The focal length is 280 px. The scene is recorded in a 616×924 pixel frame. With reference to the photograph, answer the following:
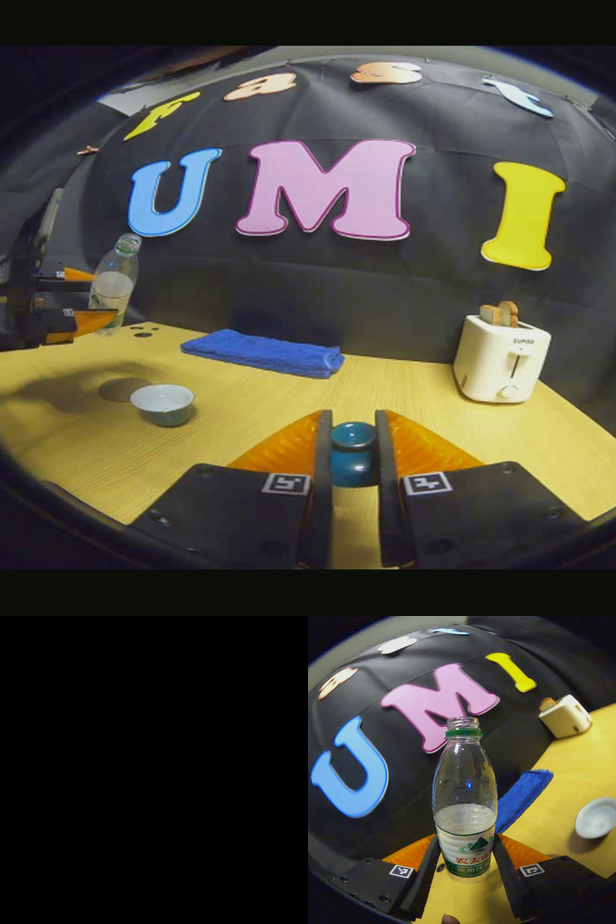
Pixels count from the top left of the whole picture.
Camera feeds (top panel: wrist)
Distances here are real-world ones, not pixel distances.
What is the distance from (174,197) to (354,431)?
0.820m

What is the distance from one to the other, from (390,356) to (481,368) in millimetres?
272

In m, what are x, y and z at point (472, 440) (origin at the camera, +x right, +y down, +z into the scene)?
(0.201, 0.194, 0.260)

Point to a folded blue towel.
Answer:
(265, 353)

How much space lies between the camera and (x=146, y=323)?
851 mm

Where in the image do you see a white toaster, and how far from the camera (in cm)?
(500, 359), 32.3 cm

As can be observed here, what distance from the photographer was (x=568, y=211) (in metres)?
0.389

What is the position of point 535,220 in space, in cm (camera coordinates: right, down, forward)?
(50.1, -23.4, 42.6)

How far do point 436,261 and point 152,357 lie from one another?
0.675 m

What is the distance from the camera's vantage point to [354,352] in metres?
0.631

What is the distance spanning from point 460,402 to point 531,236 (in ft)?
1.463

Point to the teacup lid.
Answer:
(353, 453)

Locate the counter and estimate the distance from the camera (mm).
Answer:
(402, 394), 425 mm

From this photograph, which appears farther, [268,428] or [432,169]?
[432,169]

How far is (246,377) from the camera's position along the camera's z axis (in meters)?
0.496

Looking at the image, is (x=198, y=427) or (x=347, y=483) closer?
(x=347, y=483)

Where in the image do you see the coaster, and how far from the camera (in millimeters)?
(124, 389), 370 millimeters

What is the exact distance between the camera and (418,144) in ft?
1.630

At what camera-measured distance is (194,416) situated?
33.1 cm

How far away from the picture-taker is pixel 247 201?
622 mm

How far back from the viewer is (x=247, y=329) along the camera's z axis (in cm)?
70.8
